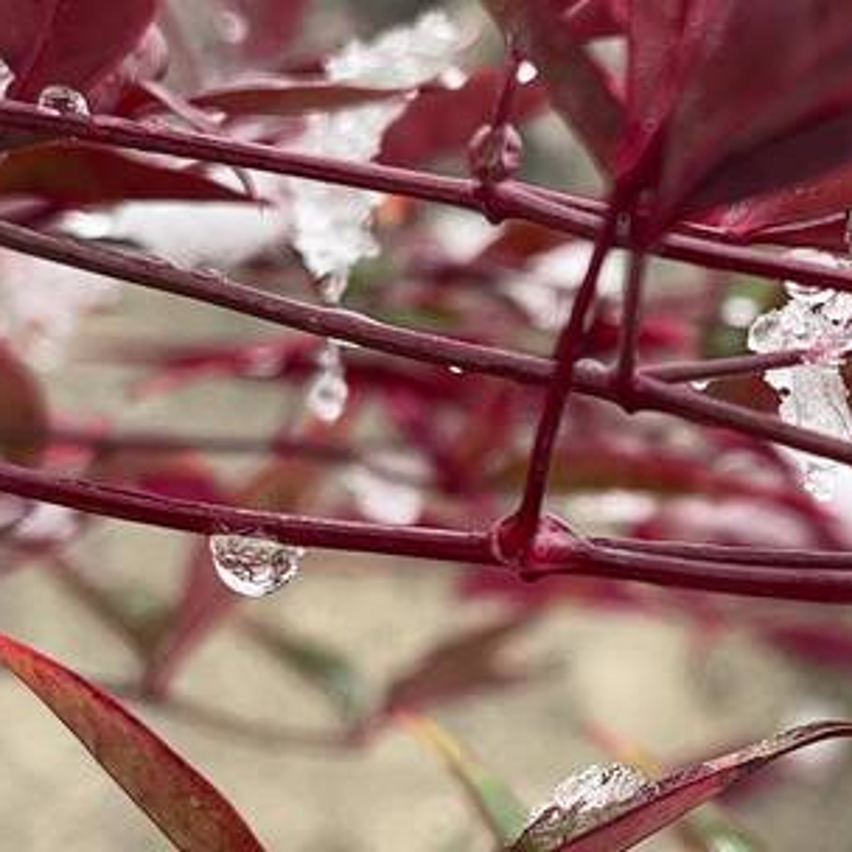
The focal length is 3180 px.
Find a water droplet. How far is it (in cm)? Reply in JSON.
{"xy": [253, 564], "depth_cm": 17.6}
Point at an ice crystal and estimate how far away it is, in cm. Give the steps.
Location: (360, 141)
Opposite edges: (309, 270), (430, 12)
Apparent size = √((430 − 309)² + (270 − 12)²) = 285 px
True size ≈ 1.8 cm
Distance from the camera = focal length × true size / apparent size = 3180 × 1.8 / 285 = 20.1 cm
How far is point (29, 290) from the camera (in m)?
0.259
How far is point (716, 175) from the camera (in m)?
0.138
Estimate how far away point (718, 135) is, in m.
0.134
